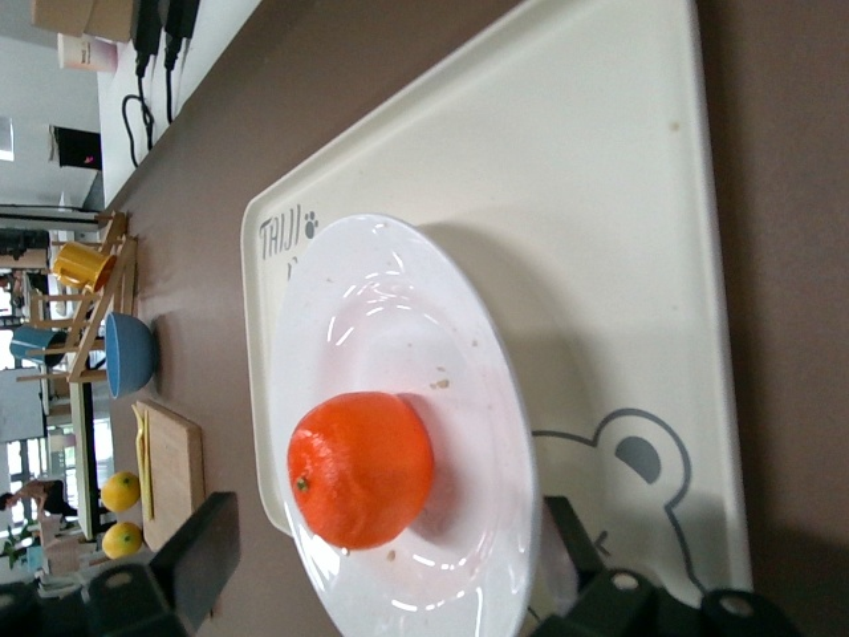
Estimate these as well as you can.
Q: What distance separates the cutting board at (175,437) from the camera, in cm?
A: 63.6
Q: What's the actual width across the orange at (361,457), in cm?
A: 6.5
Q: What is the distance between the camera and the white plate at (378,315), in cm?
A: 26.1
Q: Could you estimate how far the orange at (361,457) is from the camera, in cm?
A: 21.5
